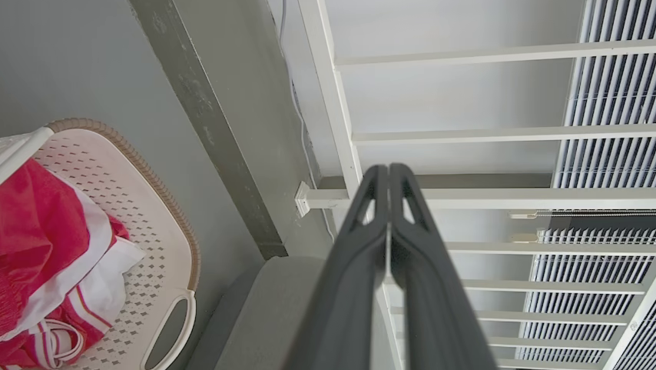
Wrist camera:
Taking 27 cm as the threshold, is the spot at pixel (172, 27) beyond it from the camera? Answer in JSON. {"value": true}
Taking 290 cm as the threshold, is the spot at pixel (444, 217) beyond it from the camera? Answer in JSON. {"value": false}
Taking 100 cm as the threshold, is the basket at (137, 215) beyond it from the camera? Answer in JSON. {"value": false}
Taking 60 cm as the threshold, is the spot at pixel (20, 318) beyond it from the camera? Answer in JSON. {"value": false}
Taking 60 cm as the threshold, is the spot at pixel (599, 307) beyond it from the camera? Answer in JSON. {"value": true}
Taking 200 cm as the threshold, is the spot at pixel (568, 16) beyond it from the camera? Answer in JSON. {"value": false}
